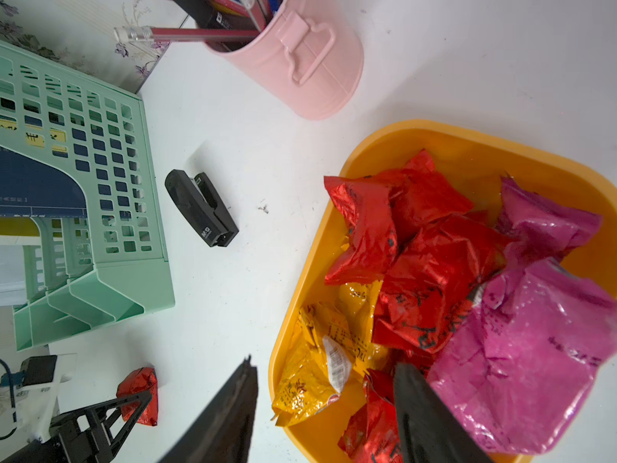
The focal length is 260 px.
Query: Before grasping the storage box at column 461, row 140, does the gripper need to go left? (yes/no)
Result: No
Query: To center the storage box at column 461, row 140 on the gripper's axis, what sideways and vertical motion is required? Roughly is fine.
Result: Go 8 cm right and 6 cm up.
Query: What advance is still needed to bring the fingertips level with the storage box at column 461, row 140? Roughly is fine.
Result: Still 10 cm.
